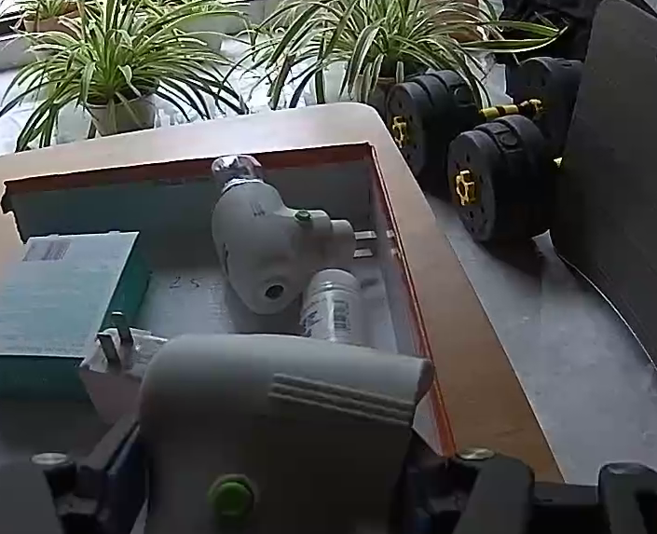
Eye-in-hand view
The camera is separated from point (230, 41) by 60.8 in.
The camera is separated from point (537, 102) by 45.3 in.
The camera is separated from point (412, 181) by 17.6 in.
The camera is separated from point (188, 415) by 4.5 in.
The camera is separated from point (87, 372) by 10.7 in.
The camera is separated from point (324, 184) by 15.8 in.
